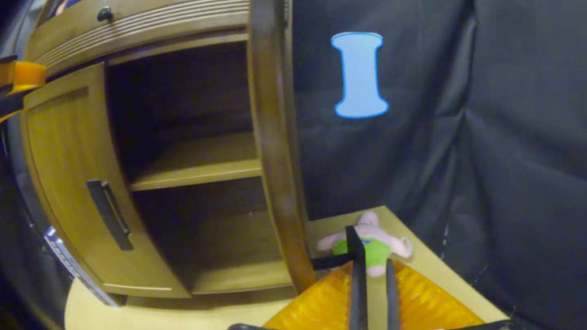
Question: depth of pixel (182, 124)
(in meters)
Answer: Approx. 0.563 meters

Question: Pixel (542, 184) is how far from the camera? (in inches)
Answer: Approx. 18.1 inches

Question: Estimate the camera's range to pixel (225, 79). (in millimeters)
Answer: Approx. 540 millimeters

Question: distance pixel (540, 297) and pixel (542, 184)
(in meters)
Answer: Approx. 0.462 meters

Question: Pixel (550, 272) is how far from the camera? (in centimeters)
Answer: Approx. 42.0 centimeters

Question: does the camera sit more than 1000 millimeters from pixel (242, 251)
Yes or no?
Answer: No

